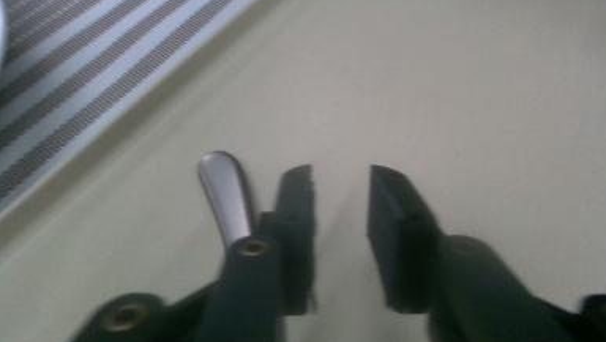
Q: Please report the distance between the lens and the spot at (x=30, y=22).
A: Close to 194 mm.
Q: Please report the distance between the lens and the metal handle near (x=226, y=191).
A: Close to 148 mm.
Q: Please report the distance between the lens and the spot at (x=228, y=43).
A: Close to 177 mm.
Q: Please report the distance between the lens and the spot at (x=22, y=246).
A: Close to 138 mm.
